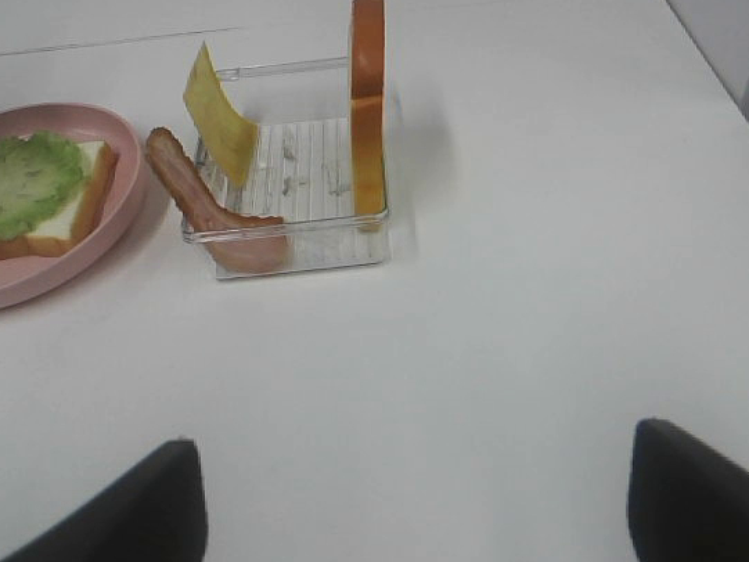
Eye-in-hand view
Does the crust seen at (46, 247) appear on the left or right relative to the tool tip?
left
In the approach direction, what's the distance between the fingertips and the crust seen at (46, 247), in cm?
37.1
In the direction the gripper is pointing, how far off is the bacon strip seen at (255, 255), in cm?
34.1
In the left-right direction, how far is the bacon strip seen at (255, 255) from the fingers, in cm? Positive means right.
-9.5
